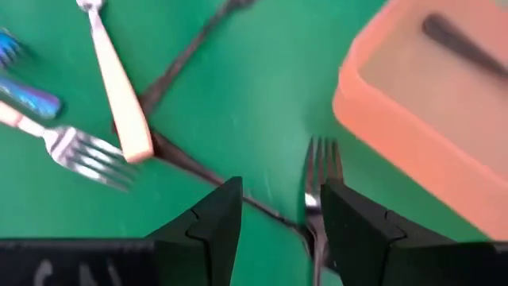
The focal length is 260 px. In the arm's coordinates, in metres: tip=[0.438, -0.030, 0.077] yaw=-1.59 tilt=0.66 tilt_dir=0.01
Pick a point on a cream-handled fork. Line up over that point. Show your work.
Cream-handled fork: pixel (82, 152)
Going straight down, the gripper lands at: (272, 202)
Gap right in the picture ≈ -0.143 m
Gap up in the picture ≈ 0.036 m
Picture right, in the arm's axes = (cos(yaw), sin(yaw)) = (cos(-1.59), sin(-1.59)) = (-0.019, -1.000)
Picture up, in the arm's axes = (-sin(yaw), cos(yaw)) = (1.000, -0.019)
Move = gap right * picture right + gap up * picture up = -0.143 * (-0.019, -1.000) + 0.036 * (1.000, -0.019) = (0.039, 0.142) m
New position = tip + move = (0.438, -0.030) + (0.039, 0.142) = (0.477, 0.112) m
Distance to move = sqrt(0.039^2 + 0.142^2) = 0.147 m
Lined up already (within 0.02 m)? 0.147 >= 0.02, so no
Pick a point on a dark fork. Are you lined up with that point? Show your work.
Dark fork: pixel (323, 159)
Going straight down, the gripper lands at: (272, 202)
Gap right in the picture ≈ 0.038 m
Gap up in the picture ≈ 0.032 m
Picture right, in the arm's axes = (cos(yaw), sin(yaw)) = (cos(-1.59), sin(-1.59)) = (-0.019, -1.000)
Picture up, in the arm's axes = (-sin(yaw), cos(yaw)) = (1.000, -0.019)
Move = gap right * picture right + gap up * picture up = 0.038 * (-0.019, -1.000) + 0.032 * (1.000, -0.019) = (0.031, -0.039) m
New position = tip + move = (0.438, -0.030) + (0.031, -0.039) = (0.469, -0.069) m
Distance to move = sqrt(0.031^2 + (-0.039)^2) = 0.050 m
Lined up (within 0.02 m)? 0.050 >= 0.02, so no
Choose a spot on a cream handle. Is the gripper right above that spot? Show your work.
Cream handle: pixel (132, 130)
Going straight down, the gripper lands at: (272, 202)
Gap right in the picture ≈ -0.100 m
Gap up in the picture ≈ 0.049 m
Picture right, in the arm's axes = (cos(yaw), sin(yaw)) = (cos(-1.59), sin(-1.59)) = (-0.019, -1.000)
Picture up, in the arm's axes = (-sin(yaw), cos(yaw)) = (1.000, -0.019)
Move = gap right * picture right + gap up * picture up = -0.100 * (-0.019, -1.000) + 0.049 * (1.000, -0.019) = (0.051, 0.099) m
New position = tip + move = (0.438, -0.030) + (0.051, 0.099) = (0.489, 0.069) m
Distance to move = sqrt(0.051^2 + 0.099^2) = 0.111 m
Lined up (within 0.02 m)? 0.111 >= 0.02, so no
